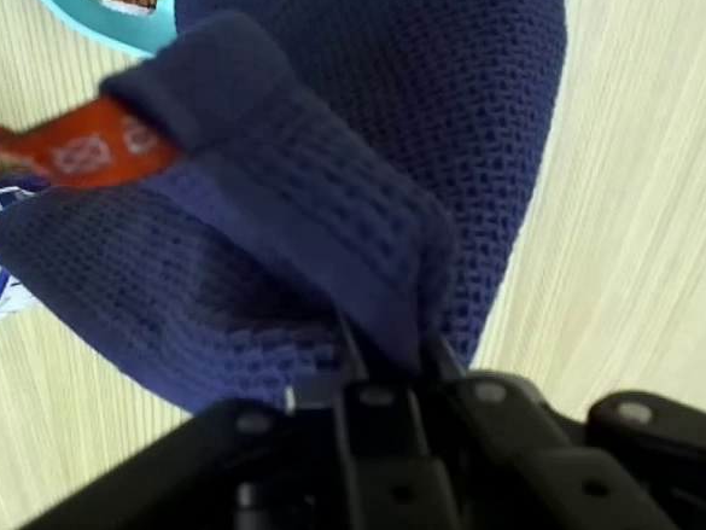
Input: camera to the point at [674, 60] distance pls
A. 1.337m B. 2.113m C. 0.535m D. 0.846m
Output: C. 0.535m
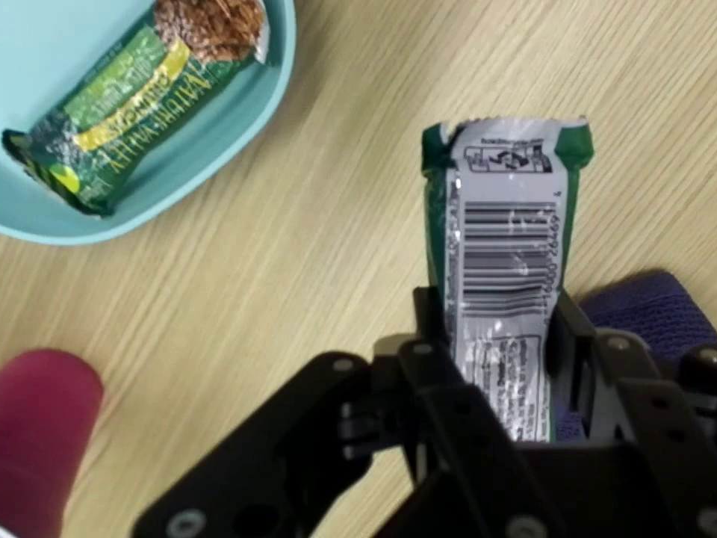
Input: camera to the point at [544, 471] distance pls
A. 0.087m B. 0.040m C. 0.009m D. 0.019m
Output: A. 0.087m
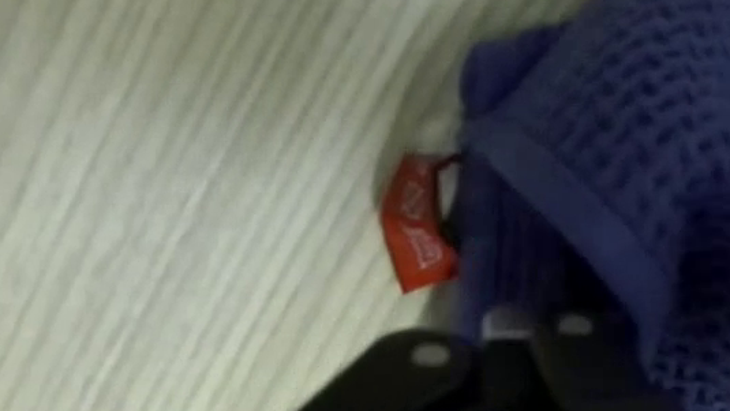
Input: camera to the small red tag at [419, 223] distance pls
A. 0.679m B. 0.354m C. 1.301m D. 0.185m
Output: D. 0.185m
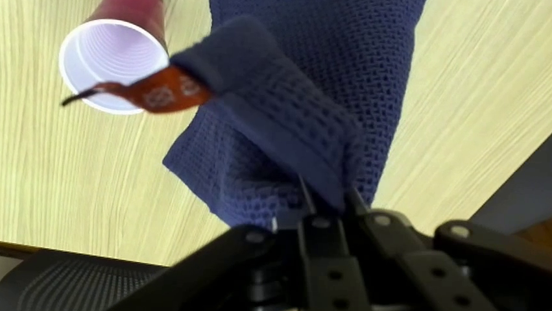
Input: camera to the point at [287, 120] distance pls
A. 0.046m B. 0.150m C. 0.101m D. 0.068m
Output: B. 0.150m
